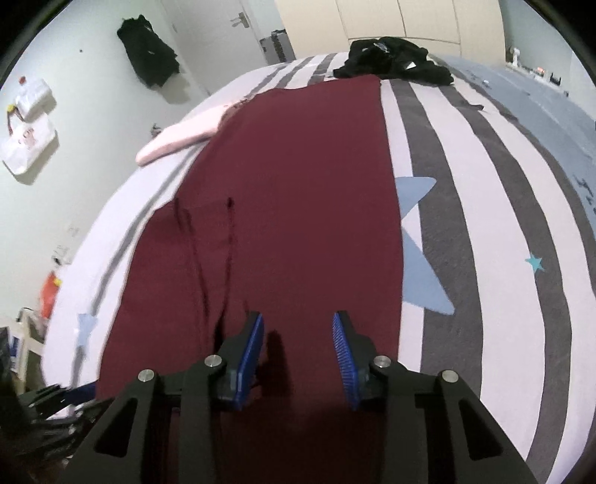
Q: Estimate the camera's range to the maroon garment at (306,209).
A: 19.3 centimetres or so.
Q: Looking at this photo, what's the depth of the spot at pixel (148,241)?
A: I'd say 21.0 centimetres.
Q: Give me the direct distance from the maroon garment at (306,209) to the spot at pixel (148,241).
A: Looks like 17.0 centimetres.
Q: Work out whether the spot at pixel (202,123) or the spot at pixel (338,112) is the more distant one.
A: I'd go with the spot at pixel (202,123).
Q: Is the spot at pixel (189,282) more than 8.6 centimetres from where the picture was taken? True or false?
A: True.
Q: camera to the spot at pixel (337,391) distance pls
A: Approximately 11.3 centimetres.
Q: How far off is the spot at pixel (469,219) from whoever took this picture?
A: I'd say 14.4 centimetres.
Q: How far back from the lens is the spot at pixel (265,137)?
A: Maybe 29.5 centimetres.
